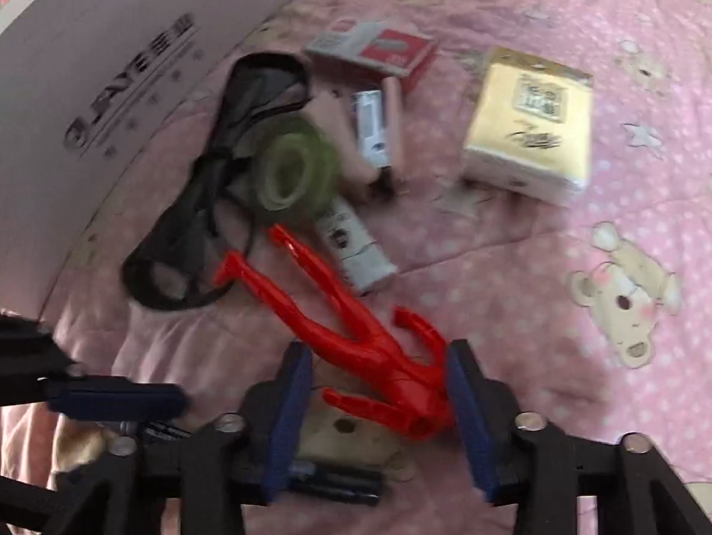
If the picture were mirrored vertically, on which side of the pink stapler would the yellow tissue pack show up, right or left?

right

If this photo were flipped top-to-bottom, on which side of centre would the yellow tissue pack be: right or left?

right

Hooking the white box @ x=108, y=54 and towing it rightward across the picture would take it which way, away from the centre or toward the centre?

toward the centre

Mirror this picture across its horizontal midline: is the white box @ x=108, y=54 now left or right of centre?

left

